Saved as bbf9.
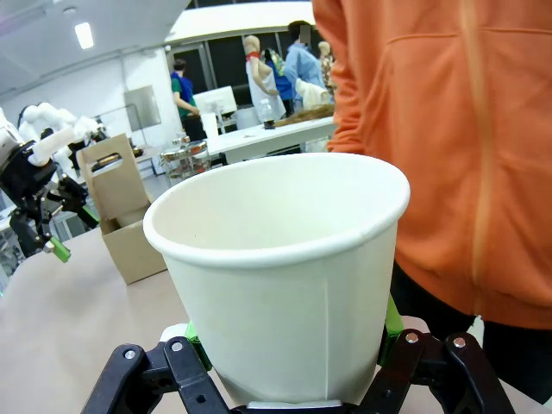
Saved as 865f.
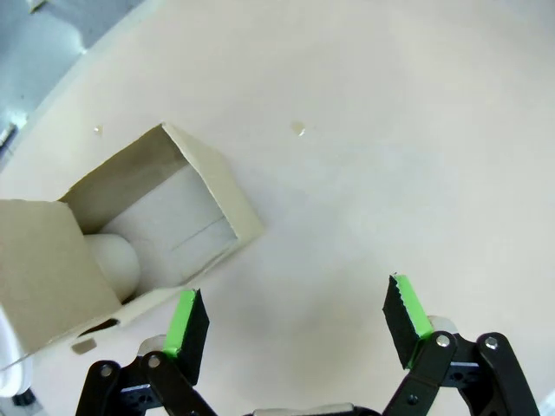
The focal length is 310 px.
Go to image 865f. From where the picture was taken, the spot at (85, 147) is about 27.8 centimetres away.
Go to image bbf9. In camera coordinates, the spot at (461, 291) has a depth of 28.6 centimetres.
